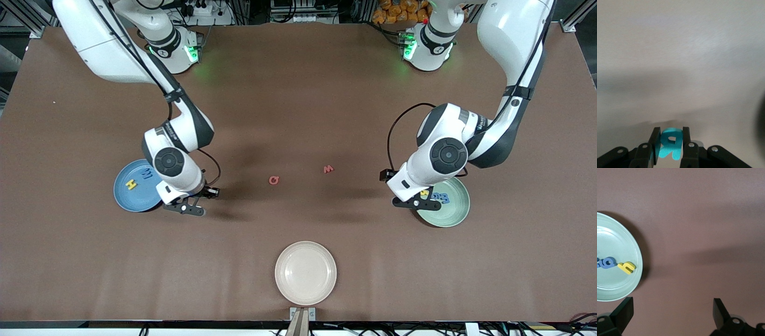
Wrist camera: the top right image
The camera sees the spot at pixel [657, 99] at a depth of 185 millimeters.
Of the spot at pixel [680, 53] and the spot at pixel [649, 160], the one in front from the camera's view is the spot at pixel [649, 160].
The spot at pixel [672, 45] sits 178 millimeters from the camera.
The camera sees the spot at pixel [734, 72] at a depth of 191 millimeters.
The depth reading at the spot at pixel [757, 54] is 191 millimeters.
